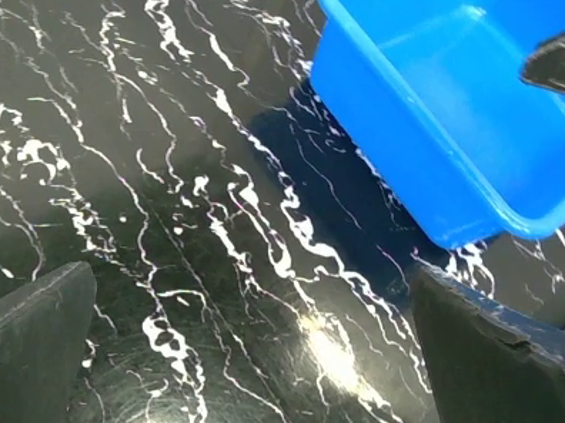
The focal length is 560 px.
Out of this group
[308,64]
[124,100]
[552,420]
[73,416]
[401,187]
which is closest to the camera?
[552,420]

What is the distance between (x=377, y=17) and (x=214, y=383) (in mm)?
431

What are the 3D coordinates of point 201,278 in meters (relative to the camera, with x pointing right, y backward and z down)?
(-0.070, -0.480, 0.058)

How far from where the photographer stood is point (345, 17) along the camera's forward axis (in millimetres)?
497

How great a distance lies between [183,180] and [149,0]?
0.224 m

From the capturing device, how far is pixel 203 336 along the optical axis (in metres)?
0.458

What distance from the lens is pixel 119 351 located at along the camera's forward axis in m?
0.430

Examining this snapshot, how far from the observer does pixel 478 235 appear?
518 millimetres

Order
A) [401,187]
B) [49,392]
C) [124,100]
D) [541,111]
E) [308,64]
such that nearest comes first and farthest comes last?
[49,392] → [124,100] → [401,187] → [308,64] → [541,111]

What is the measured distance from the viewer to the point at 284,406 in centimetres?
45.6

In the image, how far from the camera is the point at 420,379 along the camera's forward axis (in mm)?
508

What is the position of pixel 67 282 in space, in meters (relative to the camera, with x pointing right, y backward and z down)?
(-0.050, -0.128, 0.017)

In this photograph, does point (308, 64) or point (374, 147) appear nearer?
point (374, 147)

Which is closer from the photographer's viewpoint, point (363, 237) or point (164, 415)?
point (164, 415)

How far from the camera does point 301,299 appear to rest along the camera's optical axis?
503 millimetres

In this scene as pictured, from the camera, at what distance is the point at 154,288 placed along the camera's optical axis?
18.19 inches

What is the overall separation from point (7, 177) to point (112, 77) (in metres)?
0.146

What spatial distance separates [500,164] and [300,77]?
10.13 inches

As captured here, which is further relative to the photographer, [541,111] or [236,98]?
[541,111]

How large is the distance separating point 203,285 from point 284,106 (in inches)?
8.84

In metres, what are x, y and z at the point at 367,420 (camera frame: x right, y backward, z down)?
(0.072, -0.475, 0.178)

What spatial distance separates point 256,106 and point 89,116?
170mm

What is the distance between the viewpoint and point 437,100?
680 millimetres
